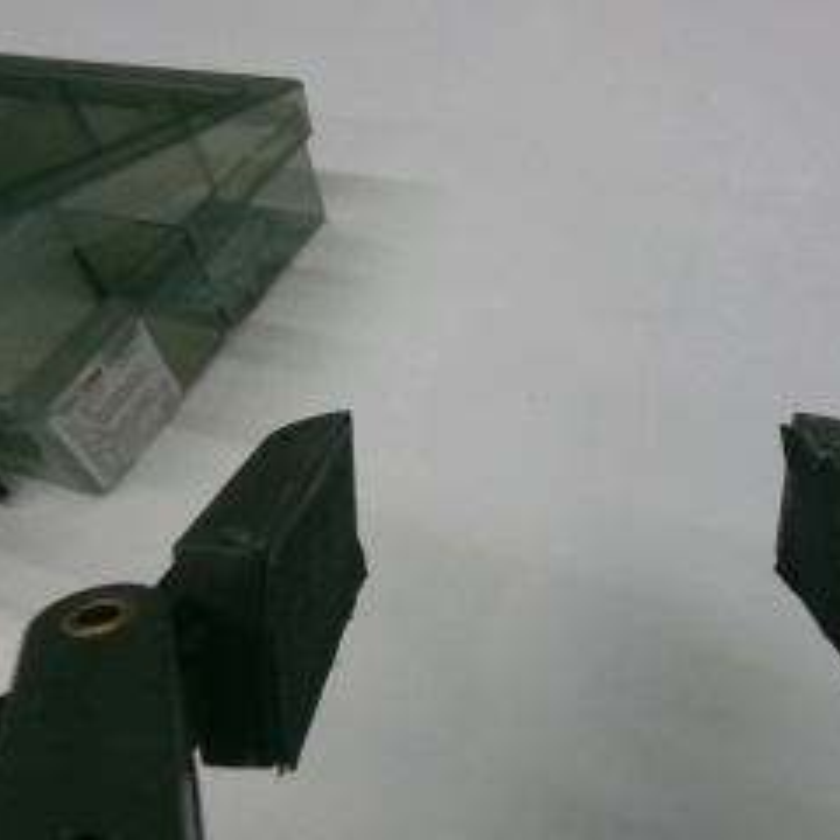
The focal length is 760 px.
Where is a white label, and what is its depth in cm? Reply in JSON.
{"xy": [117, 400], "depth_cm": 19.4}
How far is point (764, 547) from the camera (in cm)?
17.6
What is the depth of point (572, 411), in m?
0.205
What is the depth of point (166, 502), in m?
0.198
